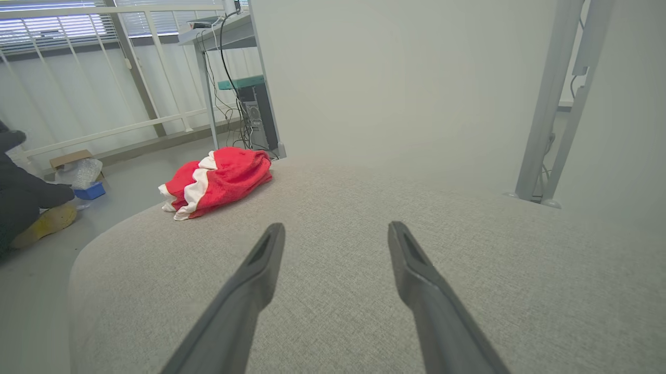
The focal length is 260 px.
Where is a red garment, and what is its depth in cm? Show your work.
Location: (214, 182)
Edges: (166, 199), (268, 157)
Apparent span = sqrt((268 - 166)^2 + (199 - 157)^2) = 110 px
Real span ≈ 17.1 cm
Distance = focal length * real span / apparent span = 260 * 17.1 / 110 = 40.4 cm
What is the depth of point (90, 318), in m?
0.240
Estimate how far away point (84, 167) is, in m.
1.856
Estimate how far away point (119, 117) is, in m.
2.201
